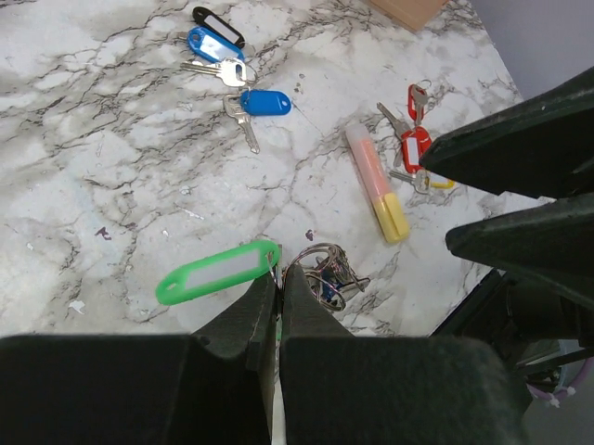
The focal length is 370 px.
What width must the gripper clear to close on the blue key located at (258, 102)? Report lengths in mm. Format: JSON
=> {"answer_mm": 22}
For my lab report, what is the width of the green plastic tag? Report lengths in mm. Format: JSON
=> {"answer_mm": 13}
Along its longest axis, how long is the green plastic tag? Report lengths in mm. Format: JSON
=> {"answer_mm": 48}
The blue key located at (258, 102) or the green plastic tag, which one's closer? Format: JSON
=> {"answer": "green plastic tag"}
